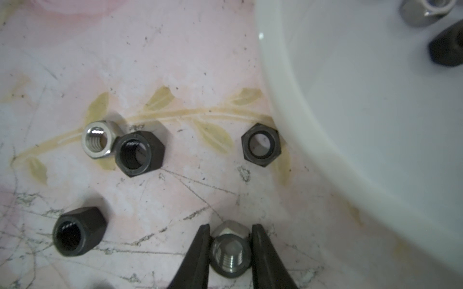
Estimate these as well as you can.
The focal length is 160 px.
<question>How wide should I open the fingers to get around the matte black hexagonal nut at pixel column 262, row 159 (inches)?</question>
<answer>1 inch</answer>
